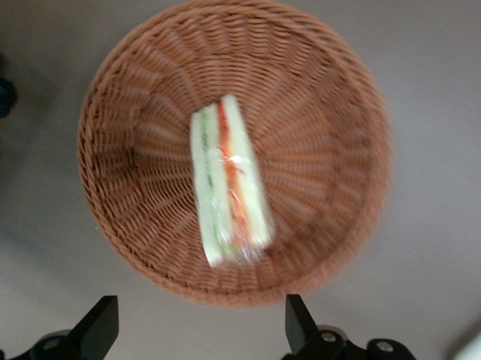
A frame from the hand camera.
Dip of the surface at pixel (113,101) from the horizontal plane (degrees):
59°
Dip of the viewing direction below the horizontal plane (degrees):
76°
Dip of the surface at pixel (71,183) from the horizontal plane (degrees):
0°
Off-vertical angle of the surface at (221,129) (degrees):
43°
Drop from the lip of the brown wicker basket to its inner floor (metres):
0.05 metres
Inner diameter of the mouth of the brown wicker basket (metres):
0.28 metres
